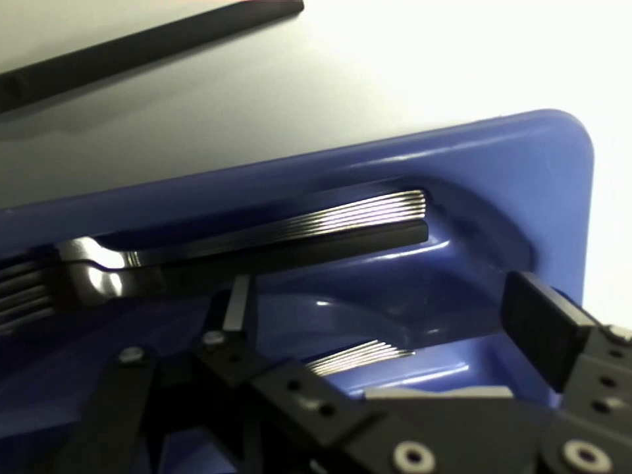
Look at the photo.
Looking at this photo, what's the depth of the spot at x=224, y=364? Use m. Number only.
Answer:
0.102
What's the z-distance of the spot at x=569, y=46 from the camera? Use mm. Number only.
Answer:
188
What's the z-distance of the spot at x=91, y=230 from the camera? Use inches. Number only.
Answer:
5.3
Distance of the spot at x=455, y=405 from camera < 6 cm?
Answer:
No
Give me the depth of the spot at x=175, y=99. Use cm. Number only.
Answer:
16.9
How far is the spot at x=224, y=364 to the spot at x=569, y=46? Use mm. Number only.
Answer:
184
